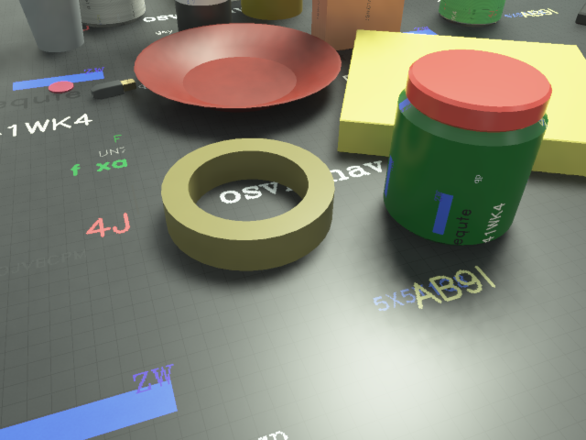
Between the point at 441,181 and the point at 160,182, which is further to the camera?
the point at 160,182

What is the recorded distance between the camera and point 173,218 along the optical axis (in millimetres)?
312

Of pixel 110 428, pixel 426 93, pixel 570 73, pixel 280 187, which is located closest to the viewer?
pixel 110 428

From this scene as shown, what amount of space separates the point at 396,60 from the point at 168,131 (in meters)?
0.212

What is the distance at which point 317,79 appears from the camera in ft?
1.571

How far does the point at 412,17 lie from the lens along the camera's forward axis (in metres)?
0.647

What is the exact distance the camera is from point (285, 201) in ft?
1.191

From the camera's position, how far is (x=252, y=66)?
20.53 inches

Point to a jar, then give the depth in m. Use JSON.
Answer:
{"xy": [464, 144], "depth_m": 0.280}

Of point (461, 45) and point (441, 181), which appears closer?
point (441, 181)

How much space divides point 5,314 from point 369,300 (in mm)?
195

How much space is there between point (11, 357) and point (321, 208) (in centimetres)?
18.2

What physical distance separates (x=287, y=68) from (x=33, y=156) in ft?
0.803

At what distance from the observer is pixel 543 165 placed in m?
0.391

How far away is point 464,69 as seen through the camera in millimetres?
304

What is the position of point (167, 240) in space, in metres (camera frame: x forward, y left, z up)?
(0.330, 0.078, -0.013)

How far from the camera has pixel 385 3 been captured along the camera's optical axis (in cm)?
55.1

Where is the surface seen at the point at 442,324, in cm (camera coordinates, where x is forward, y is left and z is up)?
(28.3, -8.0, -5.5)
